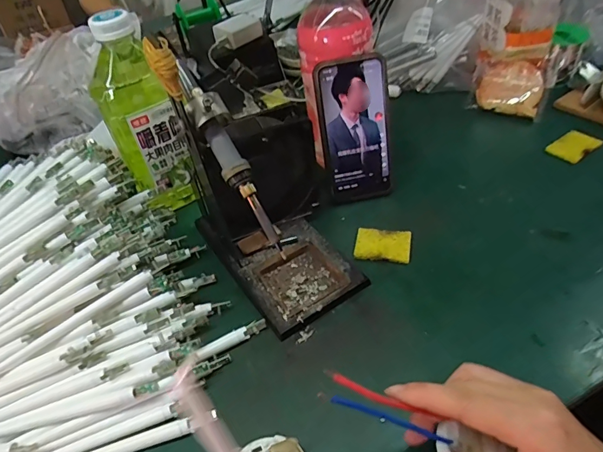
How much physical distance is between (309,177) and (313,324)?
0.523 feet

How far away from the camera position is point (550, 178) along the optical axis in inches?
20.53

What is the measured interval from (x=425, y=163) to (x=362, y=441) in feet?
1.143

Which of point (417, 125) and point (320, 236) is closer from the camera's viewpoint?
point (320, 236)

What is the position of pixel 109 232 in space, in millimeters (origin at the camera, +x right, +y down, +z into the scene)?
(-194, 6, 433)

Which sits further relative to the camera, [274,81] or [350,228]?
[274,81]

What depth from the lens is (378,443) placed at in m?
0.314

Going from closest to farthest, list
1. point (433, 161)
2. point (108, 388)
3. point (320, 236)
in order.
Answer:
point (108, 388) → point (320, 236) → point (433, 161)

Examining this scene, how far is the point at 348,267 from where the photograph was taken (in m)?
0.426

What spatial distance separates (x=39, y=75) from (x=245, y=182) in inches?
15.25

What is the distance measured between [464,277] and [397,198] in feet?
0.415

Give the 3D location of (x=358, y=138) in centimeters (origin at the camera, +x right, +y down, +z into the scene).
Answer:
(6.3, -9.8, 47.9)

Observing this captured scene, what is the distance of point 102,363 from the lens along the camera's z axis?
0.361 m

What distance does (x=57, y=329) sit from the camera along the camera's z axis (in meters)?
0.374

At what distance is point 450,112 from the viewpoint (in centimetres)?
62.9

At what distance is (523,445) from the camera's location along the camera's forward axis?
235 mm

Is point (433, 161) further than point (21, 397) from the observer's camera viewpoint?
Yes

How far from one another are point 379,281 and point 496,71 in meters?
0.369

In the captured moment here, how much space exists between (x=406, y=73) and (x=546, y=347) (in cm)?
46.3

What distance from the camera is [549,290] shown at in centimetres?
39.3

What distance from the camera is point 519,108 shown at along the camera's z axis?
585 millimetres

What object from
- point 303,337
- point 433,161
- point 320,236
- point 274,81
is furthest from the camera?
point 274,81

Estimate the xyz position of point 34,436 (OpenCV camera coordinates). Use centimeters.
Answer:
(-20.5, 16.2, 33.0)
